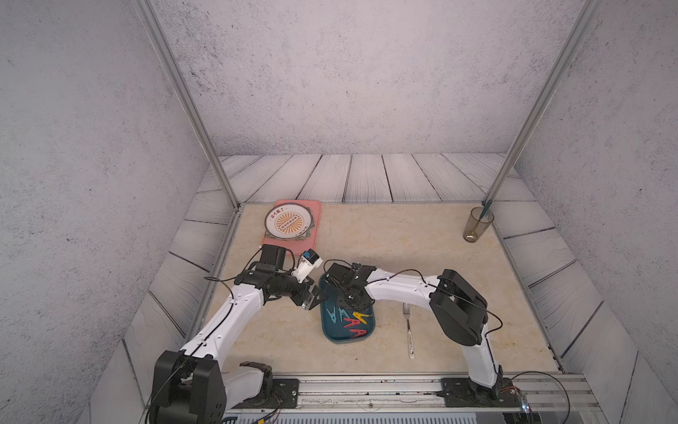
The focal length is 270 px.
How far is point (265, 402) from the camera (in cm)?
70.5
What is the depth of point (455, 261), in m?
1.03
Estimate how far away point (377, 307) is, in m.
0.92
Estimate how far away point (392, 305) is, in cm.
92.0
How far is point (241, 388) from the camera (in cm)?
55.3
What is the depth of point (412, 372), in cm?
79.0
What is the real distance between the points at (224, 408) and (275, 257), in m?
0.32
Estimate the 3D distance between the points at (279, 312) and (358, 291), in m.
0.39
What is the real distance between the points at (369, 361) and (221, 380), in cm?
49.6
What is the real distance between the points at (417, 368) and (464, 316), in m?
0.39
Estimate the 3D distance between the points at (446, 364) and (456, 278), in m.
0.41
